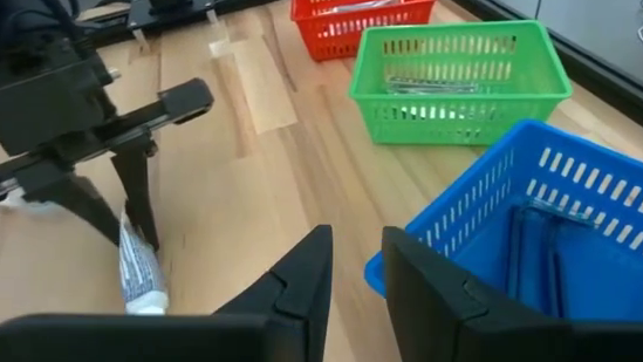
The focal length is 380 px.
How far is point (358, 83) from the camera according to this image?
0.973 ft

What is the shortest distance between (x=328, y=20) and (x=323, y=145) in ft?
0.488

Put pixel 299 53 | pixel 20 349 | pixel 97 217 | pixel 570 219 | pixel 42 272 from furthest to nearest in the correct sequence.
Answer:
pixel 299 53
pixel 42 272
pixel 97 217
pixel 570 219
pixel 20 349

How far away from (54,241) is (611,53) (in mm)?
2206

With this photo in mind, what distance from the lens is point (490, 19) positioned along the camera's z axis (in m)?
0.427

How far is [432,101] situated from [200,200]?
195 mm

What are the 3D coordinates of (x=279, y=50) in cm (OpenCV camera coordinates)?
(-5.1, -15.8, 46.1)

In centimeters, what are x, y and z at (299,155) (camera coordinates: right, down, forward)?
(-1.9, -2.2, 32.8)

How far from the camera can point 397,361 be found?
8.06 inches

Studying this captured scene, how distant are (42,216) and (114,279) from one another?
0.112 m

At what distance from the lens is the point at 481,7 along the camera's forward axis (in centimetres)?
43.4

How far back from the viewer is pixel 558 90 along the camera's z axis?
259 mm

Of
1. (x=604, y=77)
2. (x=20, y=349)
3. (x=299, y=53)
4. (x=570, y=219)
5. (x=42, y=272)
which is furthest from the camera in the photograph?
(x=299, y=53)

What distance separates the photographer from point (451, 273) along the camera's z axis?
0.075 meters

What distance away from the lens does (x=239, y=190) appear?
30.9 cm

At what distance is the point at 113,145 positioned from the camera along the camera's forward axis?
0.823 ft

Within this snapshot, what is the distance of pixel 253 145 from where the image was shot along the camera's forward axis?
34.6 centimetres

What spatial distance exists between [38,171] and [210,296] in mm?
130

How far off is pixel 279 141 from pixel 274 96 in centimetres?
7.3

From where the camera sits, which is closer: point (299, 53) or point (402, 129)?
point (402, 129)

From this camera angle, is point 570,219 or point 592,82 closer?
point 570,219

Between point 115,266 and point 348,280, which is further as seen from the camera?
point 115,266

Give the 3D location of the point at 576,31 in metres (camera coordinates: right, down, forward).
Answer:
(1.308, -0.768, 1.894)
